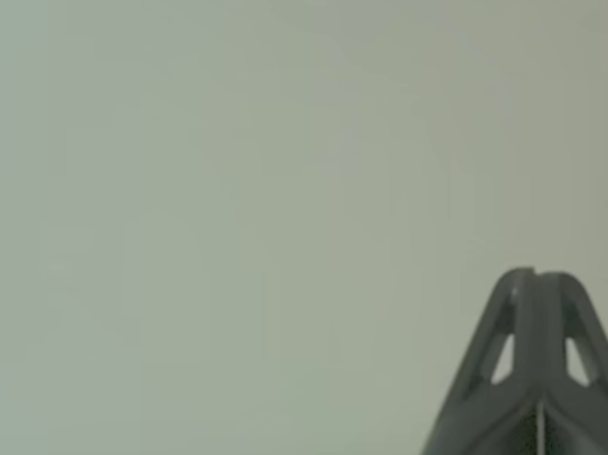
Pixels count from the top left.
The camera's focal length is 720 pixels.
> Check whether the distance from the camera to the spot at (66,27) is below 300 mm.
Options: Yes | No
No
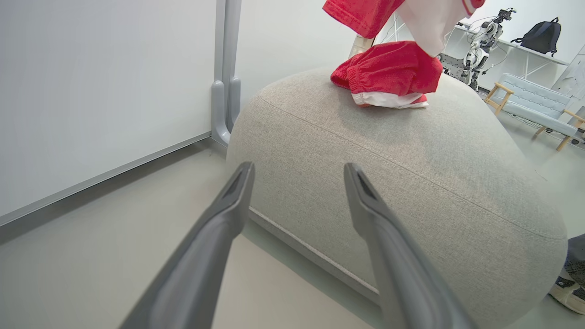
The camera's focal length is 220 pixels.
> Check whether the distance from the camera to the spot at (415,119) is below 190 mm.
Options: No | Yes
No
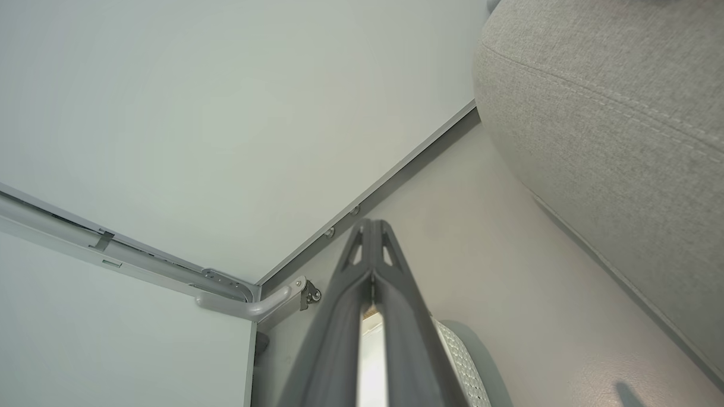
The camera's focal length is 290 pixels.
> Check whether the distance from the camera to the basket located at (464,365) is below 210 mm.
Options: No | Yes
No
